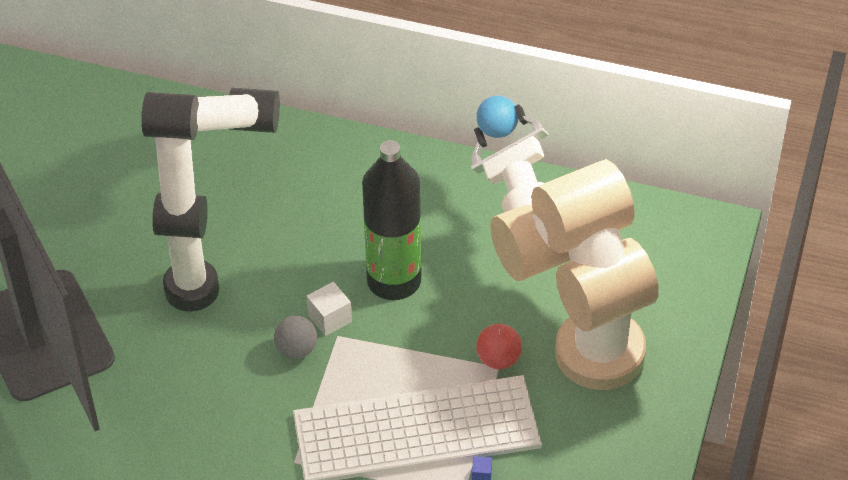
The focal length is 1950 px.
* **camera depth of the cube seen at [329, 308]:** 3.0 m
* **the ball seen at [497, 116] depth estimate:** 3.0 m
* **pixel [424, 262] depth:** 3.2 m
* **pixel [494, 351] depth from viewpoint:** 3.0 m
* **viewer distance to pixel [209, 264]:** 3.1 m
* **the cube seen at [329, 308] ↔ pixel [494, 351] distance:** 0.3 m
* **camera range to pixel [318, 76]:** 3.4 m
